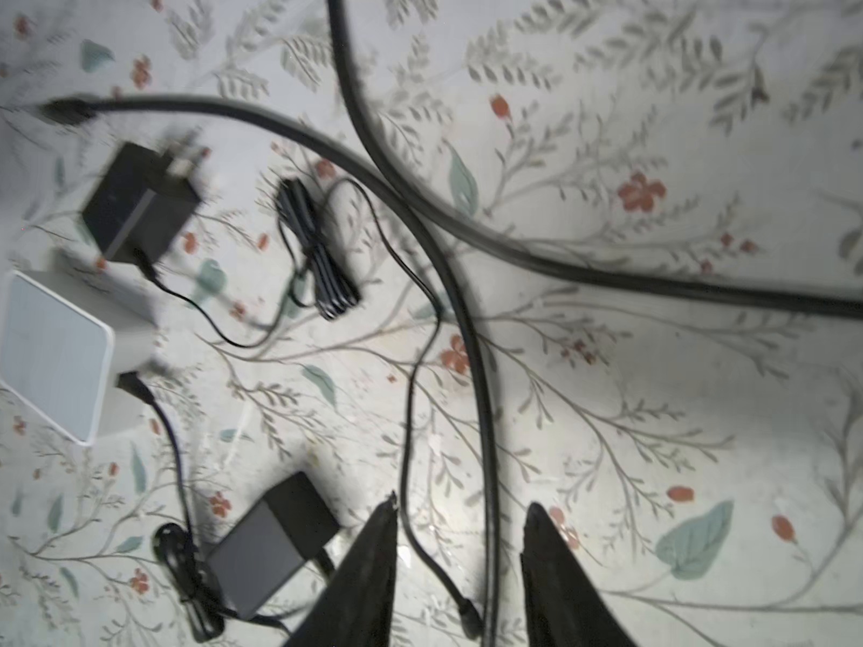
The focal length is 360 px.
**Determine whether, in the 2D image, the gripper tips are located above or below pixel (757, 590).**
Above.

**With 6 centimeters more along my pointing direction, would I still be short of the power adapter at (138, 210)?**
Yes.

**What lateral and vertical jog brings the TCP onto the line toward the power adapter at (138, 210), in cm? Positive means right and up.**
-15.7, +5.0

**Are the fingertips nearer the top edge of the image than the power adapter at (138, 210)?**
No.

